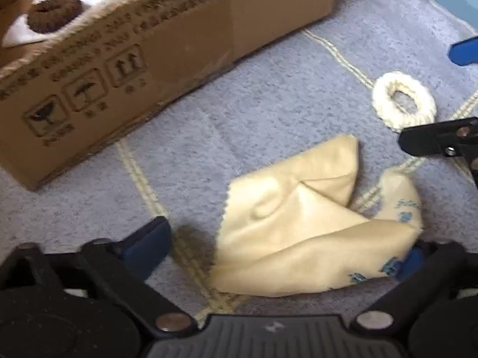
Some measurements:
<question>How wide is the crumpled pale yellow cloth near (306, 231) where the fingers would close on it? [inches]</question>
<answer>Close to 3.9 in.</answer>
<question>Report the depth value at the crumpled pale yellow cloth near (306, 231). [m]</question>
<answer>It's about 0.143 m away.</answer>
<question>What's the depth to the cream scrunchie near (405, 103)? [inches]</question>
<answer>8.4 in or so.</answer>
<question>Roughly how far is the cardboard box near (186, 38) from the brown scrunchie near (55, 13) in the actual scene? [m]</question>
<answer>About 0.122 m apart.</answer>
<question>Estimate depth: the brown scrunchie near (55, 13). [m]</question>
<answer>It's roughly 0.202 m from the lens.</answer>
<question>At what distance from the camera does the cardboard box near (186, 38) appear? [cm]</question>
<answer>17.7 cm or so.</answer>
